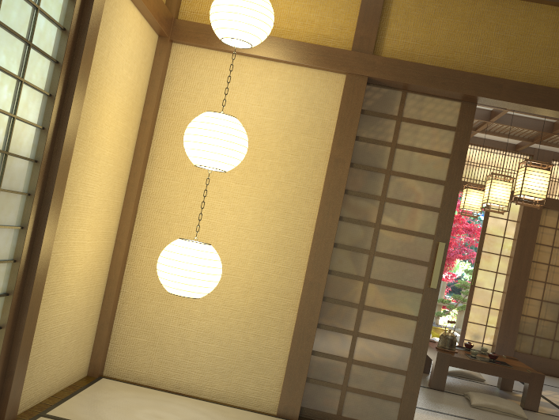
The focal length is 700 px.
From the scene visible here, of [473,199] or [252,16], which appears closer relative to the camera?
[252,16]

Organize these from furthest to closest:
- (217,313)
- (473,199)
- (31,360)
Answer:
(473,199) → (217,313) → (31,360)

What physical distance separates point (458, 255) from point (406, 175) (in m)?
9.36

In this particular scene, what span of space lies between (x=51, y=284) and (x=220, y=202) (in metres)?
1.35

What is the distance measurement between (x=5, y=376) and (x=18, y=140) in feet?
3.57

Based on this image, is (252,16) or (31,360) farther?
(252,16)

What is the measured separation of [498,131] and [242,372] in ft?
18.7

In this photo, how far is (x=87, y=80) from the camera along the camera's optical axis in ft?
10.9

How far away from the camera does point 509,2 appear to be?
4511 millimetres

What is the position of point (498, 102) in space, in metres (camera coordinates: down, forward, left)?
(-0.68, 4.47, -1.38)

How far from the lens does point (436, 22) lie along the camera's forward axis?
453 centimetres

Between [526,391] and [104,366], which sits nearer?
[104,366]

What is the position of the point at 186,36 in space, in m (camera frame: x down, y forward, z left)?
(-1.12, 4.55, 0.60)

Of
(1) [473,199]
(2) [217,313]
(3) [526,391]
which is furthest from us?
(1) [473,199]

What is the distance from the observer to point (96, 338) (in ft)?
14.6

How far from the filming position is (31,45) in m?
2.81

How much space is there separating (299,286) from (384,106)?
131 centimetres

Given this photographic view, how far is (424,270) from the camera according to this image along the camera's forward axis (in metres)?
4.59

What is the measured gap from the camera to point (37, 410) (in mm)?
3544

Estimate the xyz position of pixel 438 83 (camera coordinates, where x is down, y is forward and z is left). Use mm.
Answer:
(-795, 4441, -998)

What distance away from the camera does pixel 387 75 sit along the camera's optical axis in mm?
4462

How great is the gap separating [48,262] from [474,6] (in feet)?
10.0

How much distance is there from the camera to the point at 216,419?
404cm
